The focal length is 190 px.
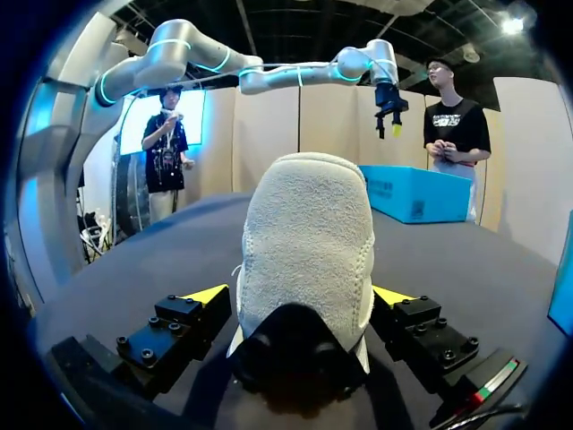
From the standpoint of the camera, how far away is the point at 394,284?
188 mm

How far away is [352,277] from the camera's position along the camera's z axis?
0.201 feet

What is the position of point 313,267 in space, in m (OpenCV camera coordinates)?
(0.005, 0.015, 0.061)

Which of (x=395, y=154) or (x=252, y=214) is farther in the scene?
(x=395, y=154)

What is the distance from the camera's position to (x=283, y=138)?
161.0cm

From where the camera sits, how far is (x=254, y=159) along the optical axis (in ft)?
5.797

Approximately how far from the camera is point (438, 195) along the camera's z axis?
1.332 ft

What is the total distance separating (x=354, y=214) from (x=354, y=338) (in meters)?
0.049

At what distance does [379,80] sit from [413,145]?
1577 mm

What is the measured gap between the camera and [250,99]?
1619mm

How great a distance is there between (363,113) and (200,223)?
195.0 cm

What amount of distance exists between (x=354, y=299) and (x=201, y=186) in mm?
2122

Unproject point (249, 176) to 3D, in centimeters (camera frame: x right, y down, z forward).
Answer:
(-50.3, -45.5, 184.1)

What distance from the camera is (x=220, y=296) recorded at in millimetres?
99

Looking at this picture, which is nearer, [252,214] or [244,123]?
[252,214]

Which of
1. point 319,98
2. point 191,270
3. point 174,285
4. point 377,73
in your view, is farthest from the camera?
point 319,98

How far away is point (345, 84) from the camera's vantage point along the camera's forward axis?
58.5 cm

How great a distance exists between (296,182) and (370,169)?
23.86 inches

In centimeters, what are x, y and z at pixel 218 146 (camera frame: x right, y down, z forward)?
(-86.0, -79.9, 179.2)

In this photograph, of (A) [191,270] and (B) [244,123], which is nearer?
(A) [191,270]

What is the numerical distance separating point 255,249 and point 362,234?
3.8cm

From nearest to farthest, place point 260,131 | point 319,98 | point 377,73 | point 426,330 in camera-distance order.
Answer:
point 426,330 < point 377,73 < point 319,98 < point 260,131

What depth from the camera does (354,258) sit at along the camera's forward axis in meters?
0.063
